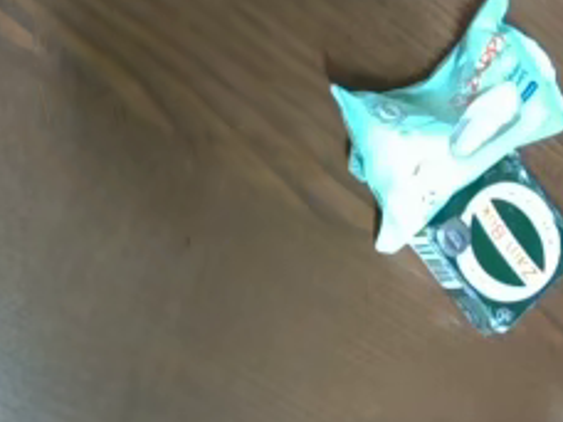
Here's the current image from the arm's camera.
Camera distance of the surface at (186, 30)? -> about 14.4 in
Estimate the distance that separates the surface at (403, 250) and the surface at (527, 144). -> about 3.5 in
Need depth of the surface at (203, 265) from the camera. -> about 14.3 in
What's the z-distance of the surface at (403, 250) from the camera? -> about 15.6 in
Distance of the surface at (156, 82) from the lens? -> about 14.2 in
The surface at (542, 314) and the surface at (112, 8): which of them is farther from the lens? -> the surface at (542, 314)
how far is it the surface at (186, 30) to the surface at (112, 8) -> about 1.4 in
Report the depth value at the surface at (527, 144). -> about 16.7 in
